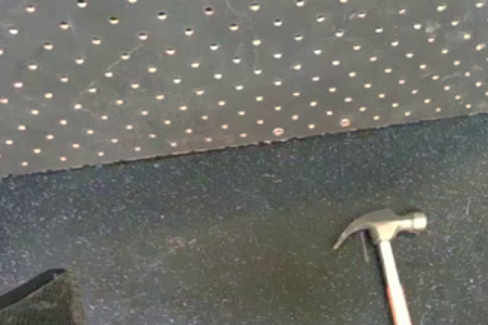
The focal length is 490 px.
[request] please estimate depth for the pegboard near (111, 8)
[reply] about 254 mm
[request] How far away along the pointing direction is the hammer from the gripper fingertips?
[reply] about 193 mm
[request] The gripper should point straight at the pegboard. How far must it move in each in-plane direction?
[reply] left: 103 mm, up: 8 mm
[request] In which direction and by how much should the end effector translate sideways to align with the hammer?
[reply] right: 52 mm
